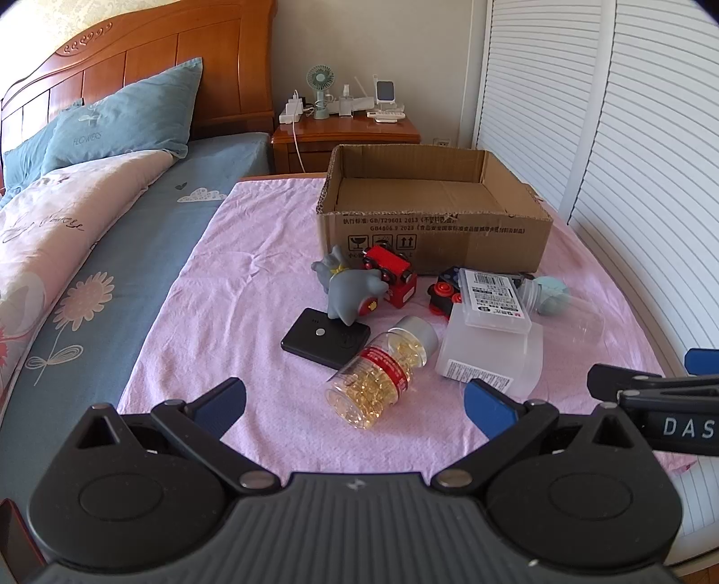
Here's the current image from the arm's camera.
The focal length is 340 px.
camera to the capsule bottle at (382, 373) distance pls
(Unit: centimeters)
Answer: I'd say 22.7cm.
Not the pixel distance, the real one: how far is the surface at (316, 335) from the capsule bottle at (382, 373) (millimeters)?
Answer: 90mm or so.
